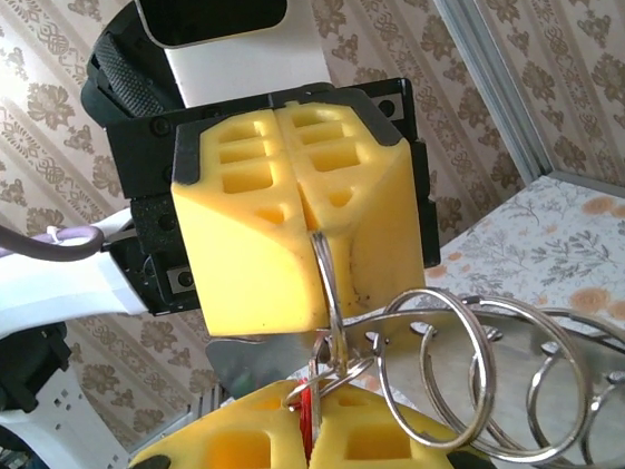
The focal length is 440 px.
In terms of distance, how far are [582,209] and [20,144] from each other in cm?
84.8

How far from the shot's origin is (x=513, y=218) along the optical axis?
711 mm

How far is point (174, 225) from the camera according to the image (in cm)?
14.4

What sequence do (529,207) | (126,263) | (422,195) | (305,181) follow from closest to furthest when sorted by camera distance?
(305,181), (422,195), (126,263), (529,207)

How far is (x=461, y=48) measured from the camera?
71.9 cm

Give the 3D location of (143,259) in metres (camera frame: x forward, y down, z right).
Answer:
(0.247, 0.014, -0.097)

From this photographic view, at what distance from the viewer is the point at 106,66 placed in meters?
0.195

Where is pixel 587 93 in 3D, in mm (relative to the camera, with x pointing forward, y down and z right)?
(595, -192, 374)

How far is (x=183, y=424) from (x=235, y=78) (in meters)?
0.815

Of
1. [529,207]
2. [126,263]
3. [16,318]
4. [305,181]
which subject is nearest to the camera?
[305,181]

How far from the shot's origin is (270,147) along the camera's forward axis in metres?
0.097

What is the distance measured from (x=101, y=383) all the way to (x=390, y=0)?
2.771 feet

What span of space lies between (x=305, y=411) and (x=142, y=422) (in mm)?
913

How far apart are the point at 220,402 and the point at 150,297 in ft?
2.015

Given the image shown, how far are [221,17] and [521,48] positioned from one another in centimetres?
66.5

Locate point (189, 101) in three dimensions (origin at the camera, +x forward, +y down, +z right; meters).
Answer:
(0.138, -0.042, -0.039)

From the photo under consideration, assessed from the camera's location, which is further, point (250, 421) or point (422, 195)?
point (422, 195)

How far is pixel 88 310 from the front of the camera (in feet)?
0.932

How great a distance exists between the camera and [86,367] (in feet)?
2.602

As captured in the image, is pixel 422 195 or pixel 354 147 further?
pixel 422 195

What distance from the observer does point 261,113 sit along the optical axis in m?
0.115

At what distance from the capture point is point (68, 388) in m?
0.411

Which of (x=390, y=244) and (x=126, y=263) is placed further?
(x=126, y=263)
